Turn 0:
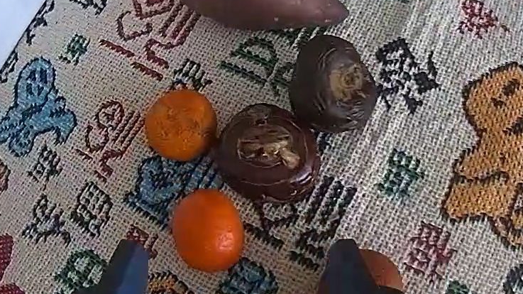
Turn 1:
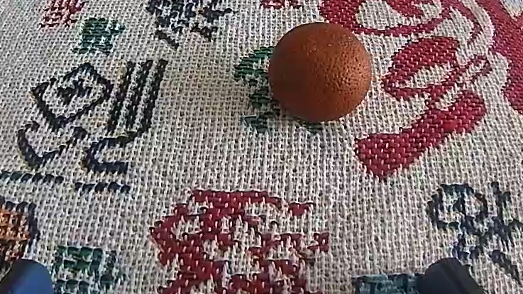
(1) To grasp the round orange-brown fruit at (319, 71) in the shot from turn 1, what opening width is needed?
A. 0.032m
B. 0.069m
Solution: A. 0.032m
